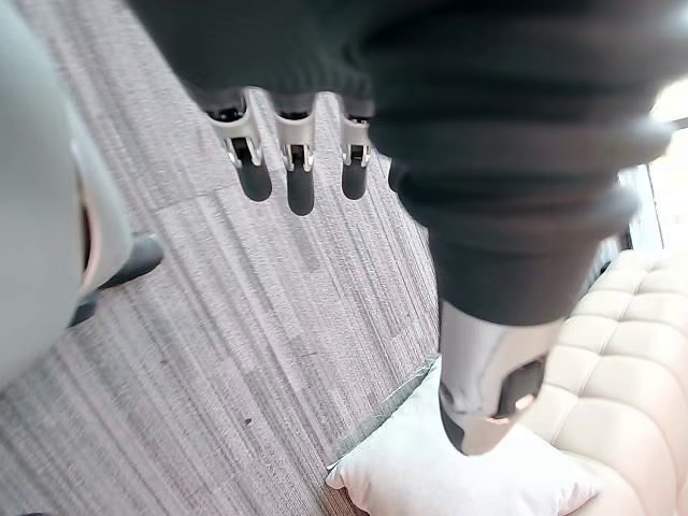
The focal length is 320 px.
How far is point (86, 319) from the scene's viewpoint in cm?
46.4

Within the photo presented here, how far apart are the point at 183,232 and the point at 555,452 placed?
79.2 centimetres

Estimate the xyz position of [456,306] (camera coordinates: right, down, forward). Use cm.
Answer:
(2.3, 0.9, 7.2)

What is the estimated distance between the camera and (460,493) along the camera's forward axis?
56.4 centimetres

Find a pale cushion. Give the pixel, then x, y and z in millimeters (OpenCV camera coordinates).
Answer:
(420, 484), at (125, 396, 591)

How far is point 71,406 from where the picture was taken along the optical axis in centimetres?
45.5

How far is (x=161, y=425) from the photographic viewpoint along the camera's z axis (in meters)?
0.517

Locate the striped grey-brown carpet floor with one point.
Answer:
[258,323]

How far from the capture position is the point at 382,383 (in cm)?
78.0

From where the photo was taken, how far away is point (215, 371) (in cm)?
56.4

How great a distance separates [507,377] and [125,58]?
2.189 ft

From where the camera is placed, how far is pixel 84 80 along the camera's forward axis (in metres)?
0.471

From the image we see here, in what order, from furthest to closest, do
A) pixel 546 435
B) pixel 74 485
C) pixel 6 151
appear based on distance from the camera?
pixel 546 435
pixel 74 485
pixel 6 151

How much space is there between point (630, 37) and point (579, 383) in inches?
43.37

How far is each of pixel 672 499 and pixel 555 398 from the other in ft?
1.060

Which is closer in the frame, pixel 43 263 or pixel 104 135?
pixel 43 263

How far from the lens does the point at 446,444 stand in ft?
2.105

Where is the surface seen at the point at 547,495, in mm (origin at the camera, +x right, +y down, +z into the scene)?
(336, 393, 557)

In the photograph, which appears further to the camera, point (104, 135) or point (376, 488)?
point (376, 488)

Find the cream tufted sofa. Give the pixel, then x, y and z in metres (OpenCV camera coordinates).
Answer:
(634, 355), at (0.792, 0.249, 0.909)
